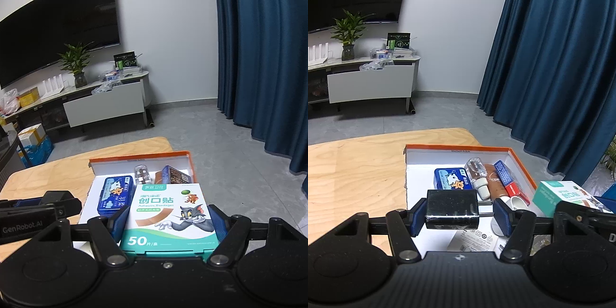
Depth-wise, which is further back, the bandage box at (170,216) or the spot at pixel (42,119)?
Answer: spot at pixel (42,119)
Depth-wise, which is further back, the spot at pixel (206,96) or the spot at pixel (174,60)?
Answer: spot at pixel (206,96)
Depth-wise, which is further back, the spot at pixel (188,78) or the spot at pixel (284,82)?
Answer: spot at pixel (188,78)
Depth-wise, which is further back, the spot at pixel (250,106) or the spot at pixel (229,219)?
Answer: spot at pixel (250,106)
